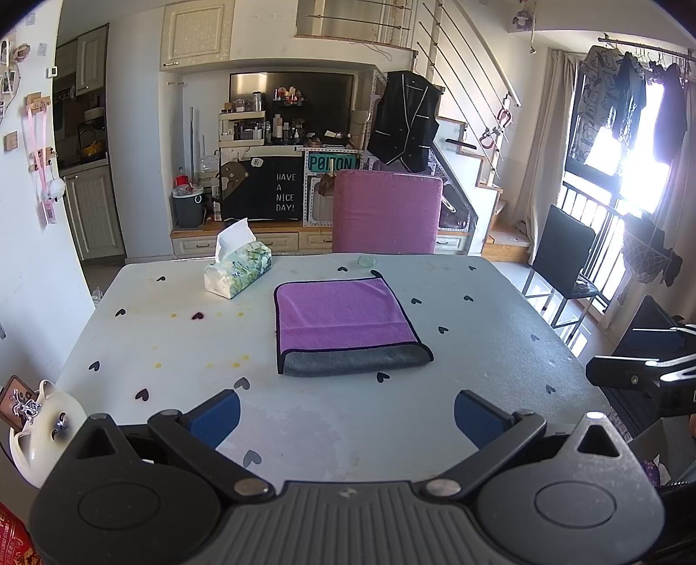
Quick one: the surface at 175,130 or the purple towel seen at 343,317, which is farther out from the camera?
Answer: Between the surface at 175,130 and the purple towel seen at 343,317, the one that lies farther from the camera is the surface at 175,130.
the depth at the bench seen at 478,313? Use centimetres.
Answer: The range from the camera to the bench seen at 478,313 is 77.1 cm.
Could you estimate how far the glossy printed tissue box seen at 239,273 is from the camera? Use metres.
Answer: The distance from the camera to the glossy printed tissue box seen at 239,273 is 0.715 m.
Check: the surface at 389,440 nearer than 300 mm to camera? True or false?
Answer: false
